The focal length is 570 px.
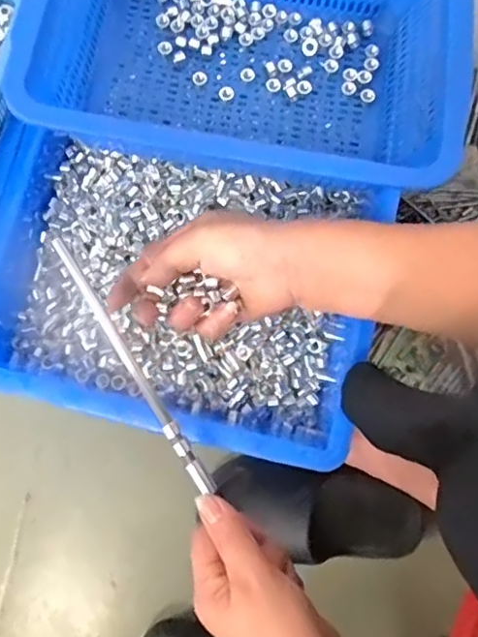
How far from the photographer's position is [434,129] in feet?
1.288

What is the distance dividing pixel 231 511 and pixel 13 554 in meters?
0.477

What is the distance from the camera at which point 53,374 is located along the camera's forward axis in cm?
49.4

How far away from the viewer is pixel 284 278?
385mm

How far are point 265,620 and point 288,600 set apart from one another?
0.057 feet

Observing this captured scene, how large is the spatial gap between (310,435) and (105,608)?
399 millimetres

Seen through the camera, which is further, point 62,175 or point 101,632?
point 101,632

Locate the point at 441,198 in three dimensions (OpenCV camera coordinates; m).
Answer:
(0.223, -0.133, 0.635)

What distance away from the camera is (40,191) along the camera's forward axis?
491 millimetres

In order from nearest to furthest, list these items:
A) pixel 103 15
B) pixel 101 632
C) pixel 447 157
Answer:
1. pixel 447 157
2. pixel 103 15
3. pixel 101 632

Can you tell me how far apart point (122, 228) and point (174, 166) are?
0.225 ft

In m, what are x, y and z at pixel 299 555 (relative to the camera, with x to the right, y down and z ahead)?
(0.061, 0.240, 0.619)

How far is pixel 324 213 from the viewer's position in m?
0.495

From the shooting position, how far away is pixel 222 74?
0.493m

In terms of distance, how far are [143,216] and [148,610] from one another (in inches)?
18.94

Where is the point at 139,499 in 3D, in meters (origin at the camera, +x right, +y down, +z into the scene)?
(-0.122, 0.217, 0.720)

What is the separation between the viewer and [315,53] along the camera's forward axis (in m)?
0.489

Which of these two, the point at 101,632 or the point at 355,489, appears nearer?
the point at 355,489

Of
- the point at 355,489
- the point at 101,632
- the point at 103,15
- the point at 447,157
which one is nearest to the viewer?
the point at 447,157

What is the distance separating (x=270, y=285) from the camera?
0.390 m

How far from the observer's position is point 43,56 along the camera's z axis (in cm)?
38.0

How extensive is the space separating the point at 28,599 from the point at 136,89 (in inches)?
24.41

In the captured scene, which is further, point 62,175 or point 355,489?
point 355,489
